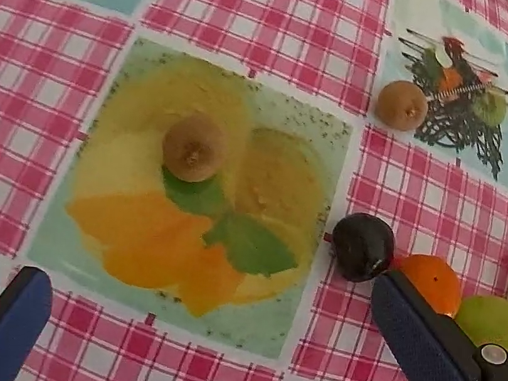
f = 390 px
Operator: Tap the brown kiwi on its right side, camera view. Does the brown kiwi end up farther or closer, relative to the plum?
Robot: farther
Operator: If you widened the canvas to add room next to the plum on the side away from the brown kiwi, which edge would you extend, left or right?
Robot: right
